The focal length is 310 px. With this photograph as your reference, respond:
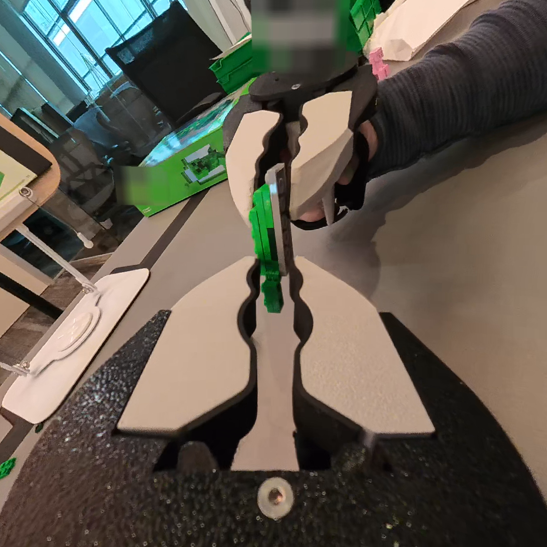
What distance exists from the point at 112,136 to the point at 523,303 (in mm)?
4092

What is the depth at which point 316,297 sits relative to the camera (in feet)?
0.334

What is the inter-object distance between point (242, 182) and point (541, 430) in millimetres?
172

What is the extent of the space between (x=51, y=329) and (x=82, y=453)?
56.4cm

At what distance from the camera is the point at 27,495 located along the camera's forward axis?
2.03 inches

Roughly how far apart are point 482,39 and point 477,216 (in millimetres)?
130

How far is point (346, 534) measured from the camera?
0.045 m

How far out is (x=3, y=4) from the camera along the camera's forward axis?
14.708 ft

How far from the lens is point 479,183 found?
0.790 ft

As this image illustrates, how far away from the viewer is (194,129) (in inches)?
22.62

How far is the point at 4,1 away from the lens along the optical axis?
4470 millimetres

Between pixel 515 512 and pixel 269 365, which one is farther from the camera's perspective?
pixel 269 365

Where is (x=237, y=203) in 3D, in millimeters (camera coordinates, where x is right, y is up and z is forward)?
(-18, 35, 154)

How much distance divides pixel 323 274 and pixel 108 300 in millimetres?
432

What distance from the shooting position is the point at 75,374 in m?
0.360

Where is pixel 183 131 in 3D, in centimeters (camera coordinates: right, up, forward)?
(-18.3, 28.6, 63.1)

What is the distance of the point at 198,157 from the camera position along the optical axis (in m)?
0.520

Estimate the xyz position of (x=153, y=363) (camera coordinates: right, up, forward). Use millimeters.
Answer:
(-30, -22, 77)

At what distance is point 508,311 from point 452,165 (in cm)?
15.5
